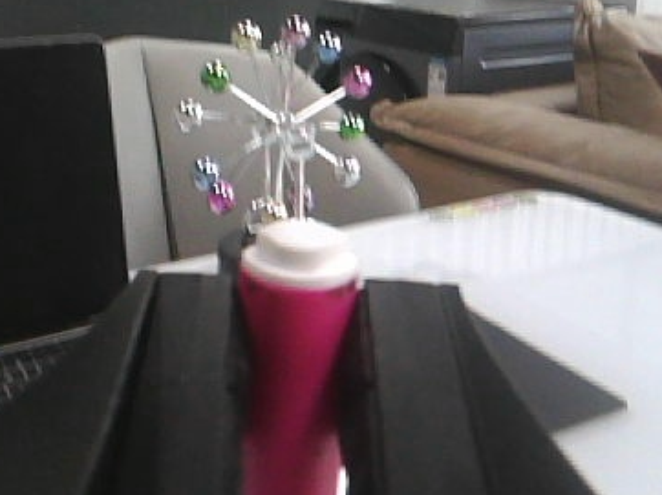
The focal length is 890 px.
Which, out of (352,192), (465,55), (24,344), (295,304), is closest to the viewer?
(295,304)

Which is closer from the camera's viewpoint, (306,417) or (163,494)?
(163,494)

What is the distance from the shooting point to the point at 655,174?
1.302 meters

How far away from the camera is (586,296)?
0.720 m

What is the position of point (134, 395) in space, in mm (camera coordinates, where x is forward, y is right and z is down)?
(92, -20, 15)

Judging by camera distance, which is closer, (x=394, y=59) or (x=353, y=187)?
(x=353, y=187)

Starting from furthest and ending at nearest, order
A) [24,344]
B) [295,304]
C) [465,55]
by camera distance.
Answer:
[465,55]
[24,344]
[295,304]

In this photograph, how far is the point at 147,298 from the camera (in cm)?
10.8

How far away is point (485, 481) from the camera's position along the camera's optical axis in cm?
8.2

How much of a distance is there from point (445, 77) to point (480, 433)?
71.49 inches

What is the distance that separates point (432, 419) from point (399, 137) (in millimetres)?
1658

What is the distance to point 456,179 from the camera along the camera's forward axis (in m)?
1.612

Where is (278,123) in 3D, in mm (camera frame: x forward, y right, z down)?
(686, -40, -96)

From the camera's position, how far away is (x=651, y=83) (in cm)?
154.0

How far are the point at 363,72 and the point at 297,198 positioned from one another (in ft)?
0.380

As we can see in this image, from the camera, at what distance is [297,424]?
11.1 centimetres

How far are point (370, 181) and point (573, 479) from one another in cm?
83.9

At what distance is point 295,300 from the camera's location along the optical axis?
0.106m

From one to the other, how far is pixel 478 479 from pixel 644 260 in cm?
75.7

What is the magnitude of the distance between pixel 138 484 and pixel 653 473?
478mm

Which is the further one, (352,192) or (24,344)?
(352,192)

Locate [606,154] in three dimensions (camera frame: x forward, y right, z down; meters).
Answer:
(1.376, 0.418, -0.143)

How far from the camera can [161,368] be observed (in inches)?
3.81
